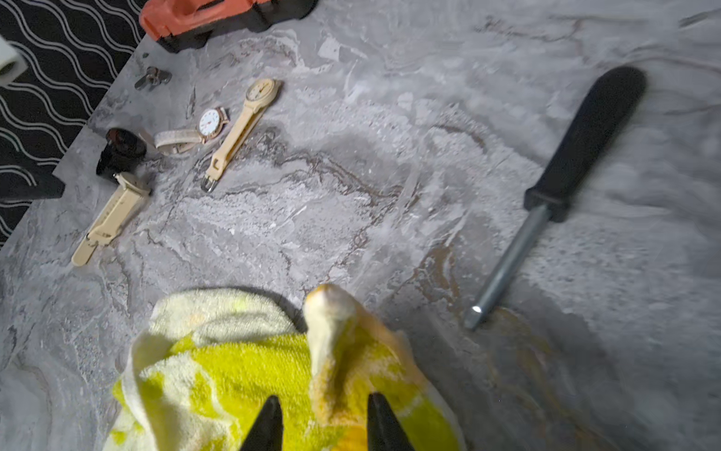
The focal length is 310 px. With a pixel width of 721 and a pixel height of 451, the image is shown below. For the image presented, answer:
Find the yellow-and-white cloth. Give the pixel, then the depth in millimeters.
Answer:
(233, 373), 161 millimeters

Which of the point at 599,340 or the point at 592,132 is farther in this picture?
the point at 592,132

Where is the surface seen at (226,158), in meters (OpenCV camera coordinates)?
(-0.127, -0.058, 0.279)

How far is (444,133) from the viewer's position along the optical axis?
207 mm

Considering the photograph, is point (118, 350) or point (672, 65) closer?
point (672, 65)

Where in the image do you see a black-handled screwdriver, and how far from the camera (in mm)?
(586, 139), 158 mm

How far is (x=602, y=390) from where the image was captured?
131 millimetres

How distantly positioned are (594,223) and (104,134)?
1.924 feet

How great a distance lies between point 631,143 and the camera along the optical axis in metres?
0.165

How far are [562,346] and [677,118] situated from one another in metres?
0.114

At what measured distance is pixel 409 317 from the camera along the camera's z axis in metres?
0.167

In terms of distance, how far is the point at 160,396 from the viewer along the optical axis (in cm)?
16.1

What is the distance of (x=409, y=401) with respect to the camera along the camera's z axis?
0.121 m

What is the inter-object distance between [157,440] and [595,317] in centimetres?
21.7

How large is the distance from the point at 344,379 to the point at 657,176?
0.163 metres

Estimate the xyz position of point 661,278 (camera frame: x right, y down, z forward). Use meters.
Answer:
(0.121, 0.020, 0.140)

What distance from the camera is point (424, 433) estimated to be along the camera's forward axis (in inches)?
4.62

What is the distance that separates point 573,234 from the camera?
157 mm

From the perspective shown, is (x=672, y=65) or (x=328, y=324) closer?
(x=328, y=324)
